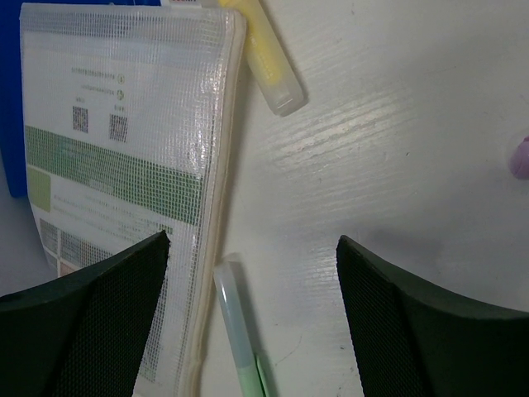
Query: Which direction in the picture, left or right, would the purple stub travel if it were pushed directly away from the gripper?
Result: right
Query: Scanning the gripper right-to-left across the camera view, does it line up with the purple stub before or after crossing where it is now?
Result: before
